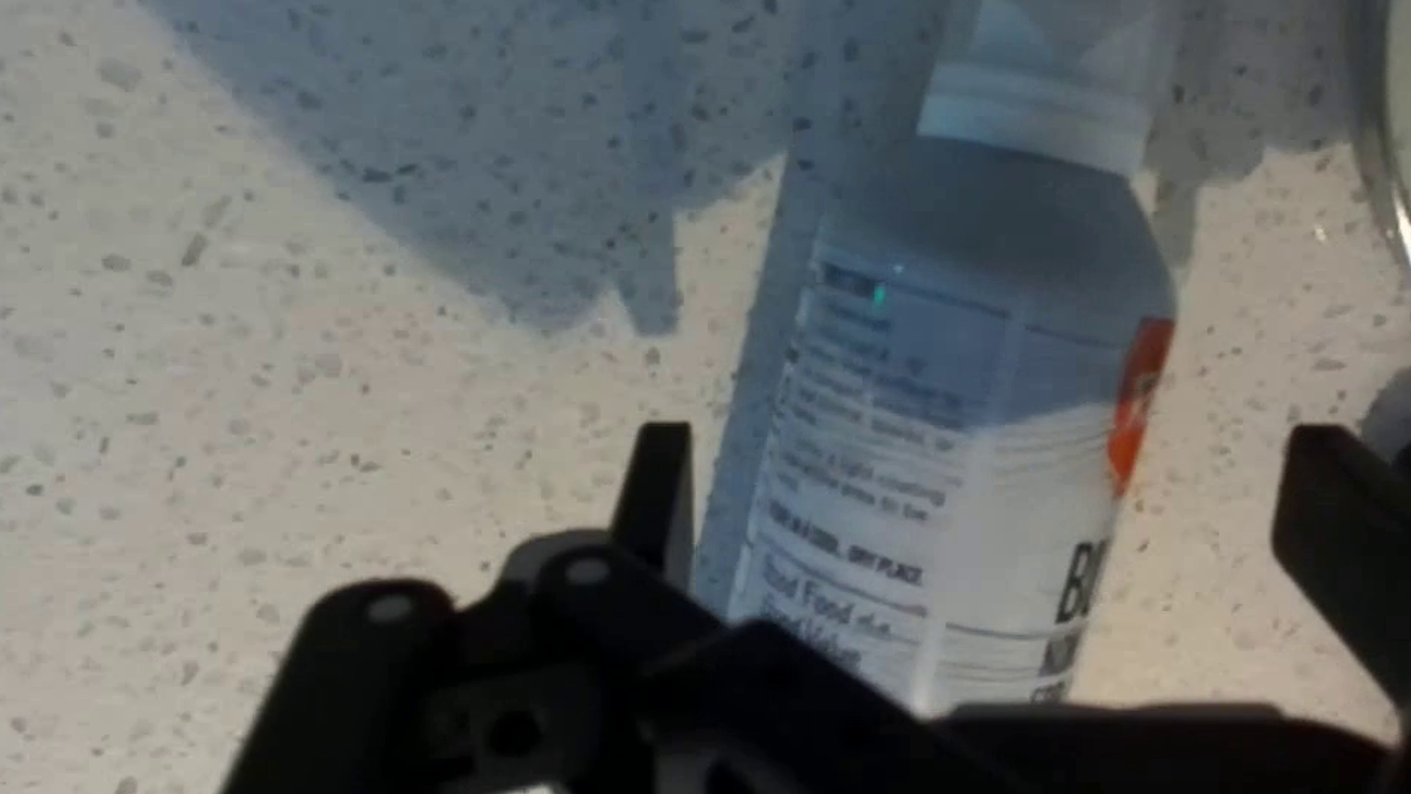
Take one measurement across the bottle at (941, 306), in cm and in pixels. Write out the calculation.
True size ≈ 5.2 cm
Edge pixels: (809, 269), (1161, 370)
Size in the image = √((1161 − 809)² + (370 − 269)²) = 366 px
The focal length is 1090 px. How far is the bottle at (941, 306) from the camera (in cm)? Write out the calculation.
Distance from the camera = focal length × true size / size in the image = 1090 × 5.2 / 366 = 15.5 cm
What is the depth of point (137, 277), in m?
0.18
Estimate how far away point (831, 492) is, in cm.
15.4
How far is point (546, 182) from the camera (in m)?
0.19
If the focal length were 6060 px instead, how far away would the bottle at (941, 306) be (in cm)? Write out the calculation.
Distance from the camera = focal length × true size / size in the image = 6060 × 5.2 / 366 = 86.1 cm
